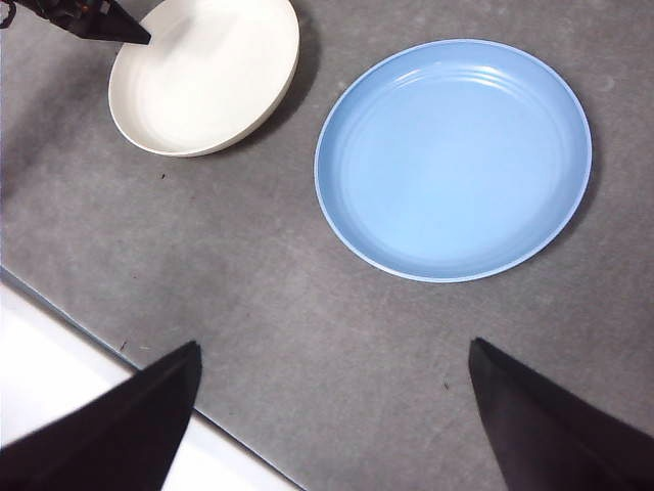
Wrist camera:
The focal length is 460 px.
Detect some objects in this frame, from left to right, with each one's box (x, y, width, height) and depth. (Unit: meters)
1. white plate: [108, 0, 191, 157]; 0.456 m
2. blue plate: [315, 40, 277, 242]; 0.366 m

